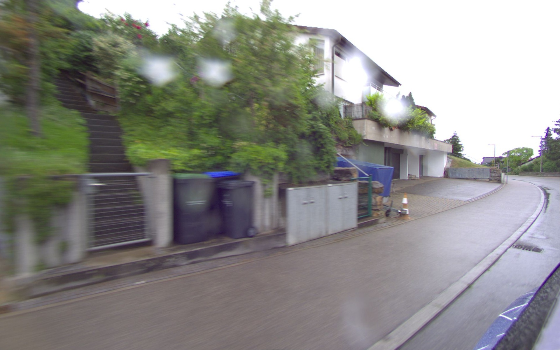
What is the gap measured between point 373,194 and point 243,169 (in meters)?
4.13

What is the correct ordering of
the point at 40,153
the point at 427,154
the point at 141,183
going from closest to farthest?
the point at 141,183 < the point at 40,153 < the point at 427,154

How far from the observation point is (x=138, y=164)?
479 centimetres

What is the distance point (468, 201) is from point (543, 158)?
71977 millimetres

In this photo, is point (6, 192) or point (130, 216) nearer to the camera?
point (6, 192)

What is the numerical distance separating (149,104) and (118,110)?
126cm

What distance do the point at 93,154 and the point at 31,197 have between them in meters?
2.57

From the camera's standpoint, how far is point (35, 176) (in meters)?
3.17

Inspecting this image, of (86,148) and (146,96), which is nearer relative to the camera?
(86,148)

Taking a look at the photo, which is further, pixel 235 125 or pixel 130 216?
pixel 235 125

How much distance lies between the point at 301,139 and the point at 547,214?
31.9 ft

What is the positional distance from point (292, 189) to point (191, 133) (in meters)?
2.24

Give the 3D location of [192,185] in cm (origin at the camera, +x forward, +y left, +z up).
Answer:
(437, 126, -19)

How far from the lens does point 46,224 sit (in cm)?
319

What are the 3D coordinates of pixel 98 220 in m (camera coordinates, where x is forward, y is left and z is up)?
(4.22, 2.60, -0.69)

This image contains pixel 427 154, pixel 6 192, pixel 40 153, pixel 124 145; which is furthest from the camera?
pixel 427 154

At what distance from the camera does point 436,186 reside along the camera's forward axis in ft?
61.0

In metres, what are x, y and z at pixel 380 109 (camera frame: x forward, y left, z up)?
(13.39, -4.82, 2.76)

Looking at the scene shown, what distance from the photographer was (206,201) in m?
4.52

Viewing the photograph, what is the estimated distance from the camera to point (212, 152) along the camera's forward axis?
5415 millimetres

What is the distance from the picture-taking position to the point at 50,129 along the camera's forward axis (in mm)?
5420

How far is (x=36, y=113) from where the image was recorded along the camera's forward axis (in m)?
5.86

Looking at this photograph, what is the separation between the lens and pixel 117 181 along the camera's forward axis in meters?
5.11
